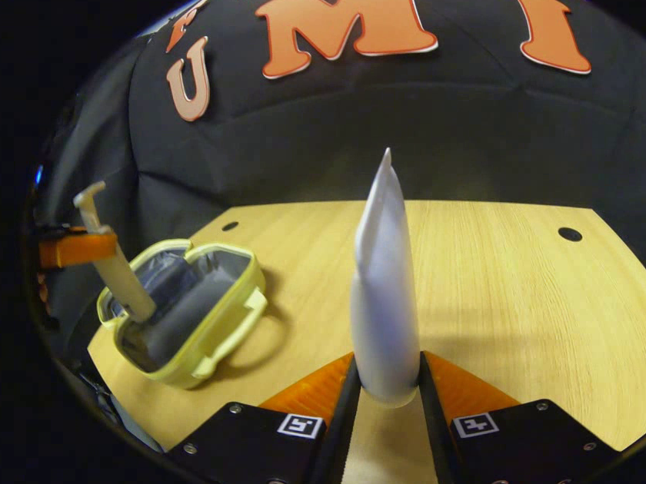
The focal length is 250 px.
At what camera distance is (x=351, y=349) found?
0.247m

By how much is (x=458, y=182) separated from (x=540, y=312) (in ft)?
1.077

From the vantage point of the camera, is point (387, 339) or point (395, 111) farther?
point (395, 111)

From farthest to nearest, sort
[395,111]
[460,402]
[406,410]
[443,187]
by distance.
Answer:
[443,187], [395,111], [406,410], [460,402]

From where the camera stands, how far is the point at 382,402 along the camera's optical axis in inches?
4.21

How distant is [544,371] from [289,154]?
0.617m

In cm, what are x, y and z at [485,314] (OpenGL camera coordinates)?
(18.3, -9.7, -22.7)

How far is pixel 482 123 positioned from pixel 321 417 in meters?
0.481

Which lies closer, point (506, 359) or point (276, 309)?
point (506, 359)

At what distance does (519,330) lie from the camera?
19.0cm

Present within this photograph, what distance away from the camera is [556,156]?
276 mm

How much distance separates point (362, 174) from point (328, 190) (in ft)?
0.323

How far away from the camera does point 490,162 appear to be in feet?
1.184

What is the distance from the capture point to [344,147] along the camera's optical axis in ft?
1.531

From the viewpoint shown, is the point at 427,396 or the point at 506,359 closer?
the point at 427,396

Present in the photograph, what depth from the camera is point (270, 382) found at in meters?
0.233

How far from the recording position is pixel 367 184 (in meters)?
0.517

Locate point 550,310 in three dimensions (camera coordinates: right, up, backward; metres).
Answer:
(0.266, -0.097, -0.190)

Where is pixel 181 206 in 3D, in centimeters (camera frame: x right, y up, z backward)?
(-47.4, 13.0, -70.9)

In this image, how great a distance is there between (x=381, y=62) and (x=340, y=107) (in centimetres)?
12.6

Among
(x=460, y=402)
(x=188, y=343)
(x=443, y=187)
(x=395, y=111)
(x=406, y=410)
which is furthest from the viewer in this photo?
(x=443, y=187)

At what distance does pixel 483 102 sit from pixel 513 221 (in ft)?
0.848

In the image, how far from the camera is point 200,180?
687 mm
